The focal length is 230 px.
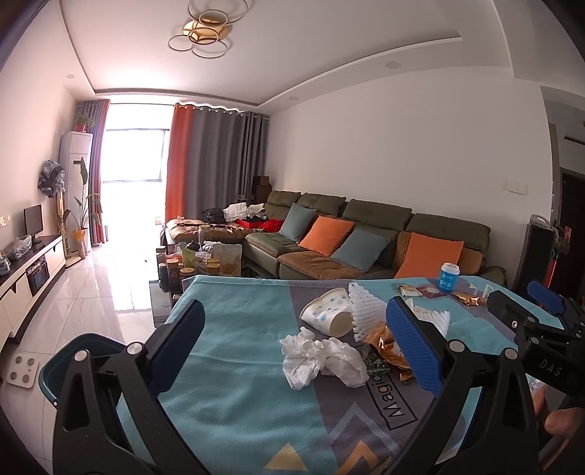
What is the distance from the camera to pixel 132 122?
101.60 inches

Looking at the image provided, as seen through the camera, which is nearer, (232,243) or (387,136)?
(387,136)

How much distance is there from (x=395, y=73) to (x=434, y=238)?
179.3 cm

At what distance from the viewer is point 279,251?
77.22 inches

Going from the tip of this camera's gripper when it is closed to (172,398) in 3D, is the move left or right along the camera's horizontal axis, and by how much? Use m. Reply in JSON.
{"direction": "left", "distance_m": 0.127}

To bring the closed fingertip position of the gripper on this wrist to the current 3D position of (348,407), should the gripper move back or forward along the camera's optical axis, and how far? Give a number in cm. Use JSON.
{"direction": "forward", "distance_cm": 5.3}

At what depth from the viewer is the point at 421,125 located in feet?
5.427

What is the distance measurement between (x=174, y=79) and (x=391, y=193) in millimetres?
3062

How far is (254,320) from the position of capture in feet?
1.112

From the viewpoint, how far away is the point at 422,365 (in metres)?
0.066

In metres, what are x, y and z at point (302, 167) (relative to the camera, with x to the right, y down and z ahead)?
(0.104, -0.989, 3.094)

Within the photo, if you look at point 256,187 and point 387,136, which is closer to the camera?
point 387,136

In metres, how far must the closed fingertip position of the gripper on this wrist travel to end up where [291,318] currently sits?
0.251

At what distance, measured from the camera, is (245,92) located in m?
2.872

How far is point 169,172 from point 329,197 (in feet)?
8.156

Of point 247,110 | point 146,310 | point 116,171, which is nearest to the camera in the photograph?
point 146,310

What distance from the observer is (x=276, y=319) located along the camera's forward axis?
35.0cm

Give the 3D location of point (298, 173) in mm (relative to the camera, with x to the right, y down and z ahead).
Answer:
(37, -921, 3181)

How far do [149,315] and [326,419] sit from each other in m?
1.678

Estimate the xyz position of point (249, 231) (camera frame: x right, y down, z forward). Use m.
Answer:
(-0.529, -0.056, 2.527)

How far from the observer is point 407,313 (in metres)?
0.088

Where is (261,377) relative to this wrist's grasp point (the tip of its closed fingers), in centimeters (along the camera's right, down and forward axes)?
(-3.9, 13.0, 9.1)

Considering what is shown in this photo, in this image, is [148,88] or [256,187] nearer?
[148,88]

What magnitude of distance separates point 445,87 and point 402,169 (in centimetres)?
97.4

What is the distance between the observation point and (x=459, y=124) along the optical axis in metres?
1.344

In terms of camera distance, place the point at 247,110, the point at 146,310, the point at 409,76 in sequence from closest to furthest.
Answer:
the point at 146,310
the point at 409,76
the point at 247,110

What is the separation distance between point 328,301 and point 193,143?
11.998ft
